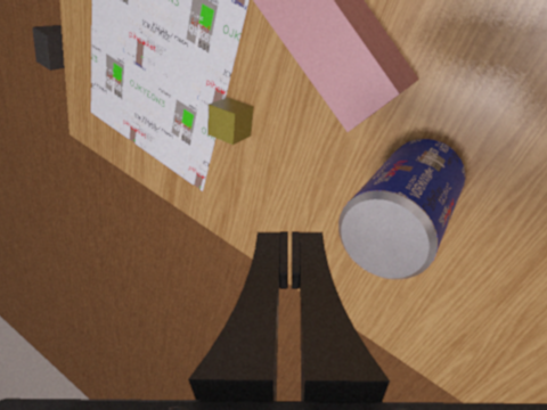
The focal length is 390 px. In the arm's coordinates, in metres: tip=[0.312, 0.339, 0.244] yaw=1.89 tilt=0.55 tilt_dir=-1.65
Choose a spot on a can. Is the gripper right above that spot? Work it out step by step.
Can: at (403, 210)
Where the gripper would land: (454, 78)
Offset right in the picture ≈ 0.002 m
Offset up in the picture ≈ -0.057 m
Picture right, in the arm's axes = (cos(yaw), sin(yaw)) = (cos(1.89), sin(1.89)) = (-0.314, 0.949)
Picture up, in the arm's axes = (-sin(yaw), cos(yaw)) = (-0.949, -0.314)
Move = offset right × picture right + offset up × picture up = 0.002 × (-0.314, 0.949) + (-0.057) × (-0.949, -0.314) = (0.053, 0.020) m
Goal = tip + move = (0.312, 0.339) + (0.053, 0.020) = (0.365, 0.359) m
Length of the move = √(0.053² + 0.020²) = 0.057 m
Lined up (within 0.02 m)? 0.057 ≥ 0.02, so no
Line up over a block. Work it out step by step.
Block: at (342, 54)
Where the gripper would land: (454, 78)
Offset right in the picture ≈ -0.071 m
Offset up in the picture ≈ 0.019 m
Picture right, in the arm's axes = (cos(yaw), sin(yaw)) = (cos(1.89), sin(1.89)) = (-0.314, 0.949)
Picture up, in the arm's axes = (-sin(yaw), cos(yaw)) = (-0.949, -0.314)
Move = offset right × picture right + offset up × picture up = -0.071 × (-0.314, 0.949) + 0.019 × (-0.949, -0.314) = (0.004, -0.073) m
Goal = tip + move = (0.312, 0.339) + (0.004, -0.073) = (0.316, 0.266) m
Length of the move = √(0.004² + (-0.073)²) = 0.073 m
Already lined up (within 0.02 m)? 0.073 ≥ 0.02, so no
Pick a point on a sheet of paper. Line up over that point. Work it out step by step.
Sheet of paper: at (164, 73)
Where the gripper would land: (454, 78)
Offset right in the picture ≈ -0.315 m
Offset up in the picture ≈ -0.025 m
Picture right, in the arm's axes = (cos(yaw), sin(yaw)) = (cos(1.89), sin(1.89)) = (-0.314, 0.949)
Picture up, in the arm's axes = (-sin(yaw), cos(yaw)) = (-0.949, -0.314)
Move = offset right × picture right + offset up × picture up = -0.315 × (-0.314, 0.949) + (-0.025) × (-0.949, -0.314) = (0.123, -0.291) m
Goal = tip + move = (0.312, 0.339) + (0.123, -0.291) = (0.435, 0.048) m
Length of the move = √(0.123² + (-0.291)²) = 0.316 m
Already lined up (within 0.02 m)? 0.316 ≥ 0.02, so no
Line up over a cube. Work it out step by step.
Cube: at (229, 121)
Where the gripper would land: (454, 78)
Offset right in the picture ≈ -0.198 m
Offset up in the picture ≈ -0.056 m
Picture right, in the arm's axes = (cos(yaw), sin(yaw)) = (cos(1.89), sin(1.89)) = (-0.314, 0.949)
Picture up, in the arm's axes = (-sin(yaw), cos(yaw)) = (-0.949, -0.314)
Move = offset right × picture right + offset up × picture up = -0.198 × (-0.314, 0.949) + (-0.056) × (-0.949, -0.314) = (0.115, -0.170) m
Goal = tip + move = (0.312, 0.339) + (0.115, -0.170) = (0.427, 0.169) m
Length of the move = √(0.115² + (-0.170)²) = 0.205 m
Already lined up (within 0.02 m)? 0.205 ≥ 0.02, so no
